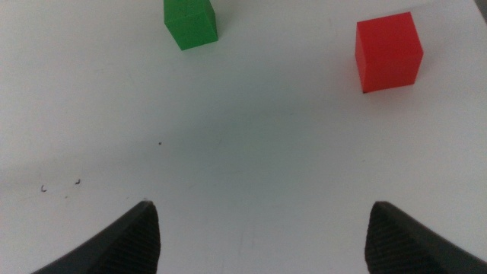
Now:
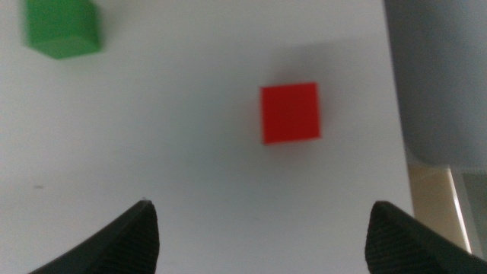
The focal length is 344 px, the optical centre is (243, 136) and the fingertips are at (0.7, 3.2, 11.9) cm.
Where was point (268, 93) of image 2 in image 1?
[365, 26]
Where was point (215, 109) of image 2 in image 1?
[315, 69]
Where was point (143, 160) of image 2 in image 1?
[249, 115]
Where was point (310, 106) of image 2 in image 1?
[409, 31]
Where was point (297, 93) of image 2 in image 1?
[394, 23]
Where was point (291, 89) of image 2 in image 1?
[387, 21]
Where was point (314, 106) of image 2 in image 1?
[412, 30]
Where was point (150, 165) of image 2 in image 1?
[256, 119]
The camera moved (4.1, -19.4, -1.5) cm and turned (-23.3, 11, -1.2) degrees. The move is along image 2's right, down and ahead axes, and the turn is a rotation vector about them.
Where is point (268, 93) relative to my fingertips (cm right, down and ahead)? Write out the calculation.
In image 1: (365, 26)
Lens distortion: small
Without the rotation = (365, 26) rotated by (23.3, -11, 1.2) degrees = (319, -148)
Shift in y = -148 - 93 = -241 px
Pixels from centre = -148 - 136 = -284 px
Depth = (focal length × move down - pixels from centre × move ahead) / shift = (344 × (-19.4) - (-284) × (-1.5)) / (-241) = (-6673.6 - 426) / (-241) = -7099.6 / (-241) = 29.5 cm
Right of the camera = (x - centre x) × depth / focal length = (268 - 243) × 29.5 / 344 = 2.1 cm
Down from the camera = (y - centre y) × depth / focal length = (93 - 136) × 29.5 / 344 = -3.7 cm
From the fingertips = (right, down, depth) - fingertips = (2.1, -3.7, 29.5) - (0.7, 3.2, 11.9) = (1.4, -6.9, 17.6) cm
If I closed now, would that point be between the fingertips? no
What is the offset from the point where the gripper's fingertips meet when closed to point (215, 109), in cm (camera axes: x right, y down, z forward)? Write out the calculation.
In image 1: (315, 69)
Lens distortion: small
Without the rotation = (315, 69) rotated by (23.3, -11, 1.2) degrees = (257, -94)
Shift in y = -94 - 109 = -203 px
Pixels from centre = -94 - 136 = -230 px
Depth = (focal length × move down - pixels from centre × move ahead) / shift = (344 × (-19.4) - (-230) × (-1.5)) / (-203) = (-6673.6 - 345) / (-203) = -7018.6 / (-203) = 34.6 cm
Right of the camera = (x - centre x) × depth / focal length = (215 - 243) × 34.6 / 344 = -2.8 cm
Down from the camera = (y - centre y) × depth / focal length = (109 - 136) × 34.6 / 344 = -2.7 cm
From the fingertips = (right, down, depth) - fingertips = (-2.8, -2.7, 34.6) - (0.7, 3.2, 11.9) = (-3.5, -5.9, 22.7) cm
If I closed now, would that point be between the fingertips? no
